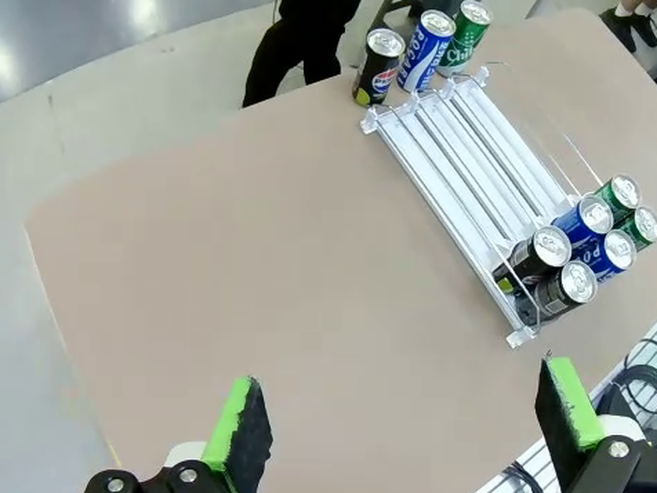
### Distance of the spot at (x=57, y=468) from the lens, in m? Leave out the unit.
1.204

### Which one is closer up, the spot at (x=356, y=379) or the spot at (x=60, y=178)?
spot at (x=356, y=379)

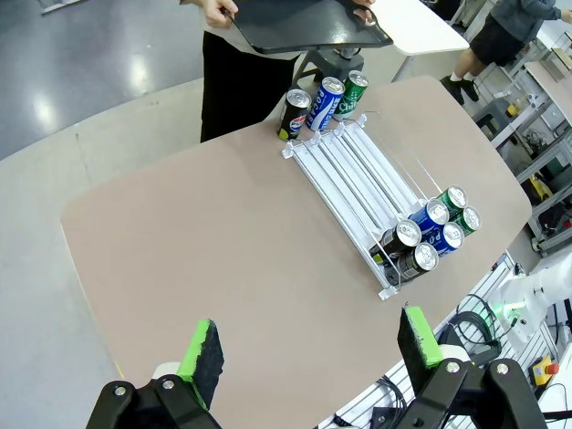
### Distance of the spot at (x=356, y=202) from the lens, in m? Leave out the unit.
0.698

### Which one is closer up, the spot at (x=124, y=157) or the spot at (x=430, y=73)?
spot at (x=124, y=157)

